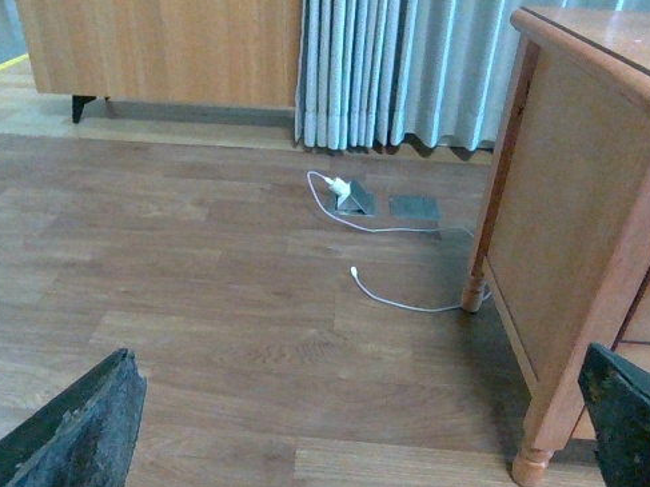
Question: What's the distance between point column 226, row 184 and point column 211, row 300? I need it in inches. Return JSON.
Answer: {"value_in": 19.3}

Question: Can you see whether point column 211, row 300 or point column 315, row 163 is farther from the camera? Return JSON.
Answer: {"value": "point column 315, row 163"}

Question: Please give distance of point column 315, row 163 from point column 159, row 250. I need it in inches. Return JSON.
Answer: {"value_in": 23.6}

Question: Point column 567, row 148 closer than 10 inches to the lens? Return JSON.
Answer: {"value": false}

